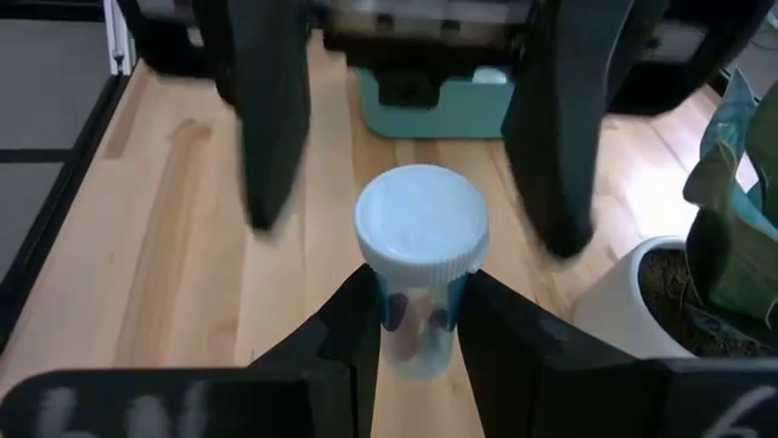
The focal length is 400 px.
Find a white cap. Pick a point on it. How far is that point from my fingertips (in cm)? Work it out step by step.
Where the fingertips would meet: pixel (425, 284), depth ~ 10.9 cm
White cap: pixel (419, 212), depth ~ 7.7 cm
Ahead = object depth - fingertip depth = 7.7 - 10.9 = -3.2 cm
Right of the fingertips ~ -0.4 cm
Down from the fingertips ~ -1.9 cm
Distance = sqrt(ahead**2 + right**2 + down**2) = sqrt((-3.2)**2 + (-0.4)**2 + (-1.9)**2) = 3.7 cm
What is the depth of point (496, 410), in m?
0.076
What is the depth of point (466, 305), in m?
0.091
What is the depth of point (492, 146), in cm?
41.1
